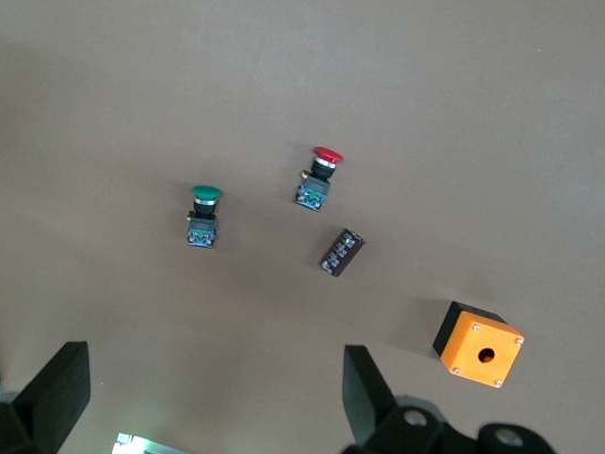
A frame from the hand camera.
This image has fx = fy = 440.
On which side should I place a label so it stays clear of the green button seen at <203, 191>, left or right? right
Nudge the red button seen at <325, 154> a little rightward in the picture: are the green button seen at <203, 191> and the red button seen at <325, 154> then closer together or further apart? further apart
